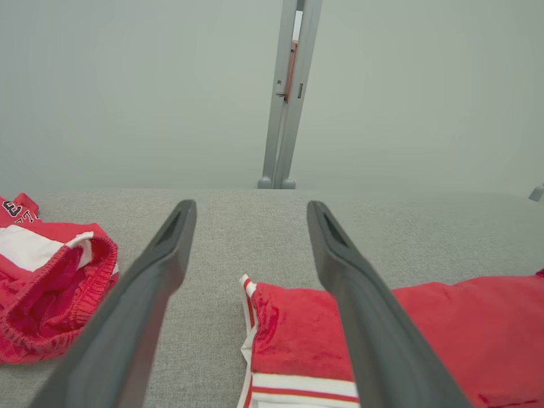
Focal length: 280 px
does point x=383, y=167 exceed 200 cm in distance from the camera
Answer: no
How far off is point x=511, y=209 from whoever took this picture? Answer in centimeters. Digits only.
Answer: 55
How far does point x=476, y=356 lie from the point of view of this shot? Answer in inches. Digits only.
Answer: 10
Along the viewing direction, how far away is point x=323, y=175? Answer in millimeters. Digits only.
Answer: 838
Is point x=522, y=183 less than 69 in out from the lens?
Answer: yes
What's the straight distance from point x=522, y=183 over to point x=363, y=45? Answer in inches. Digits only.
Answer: 32
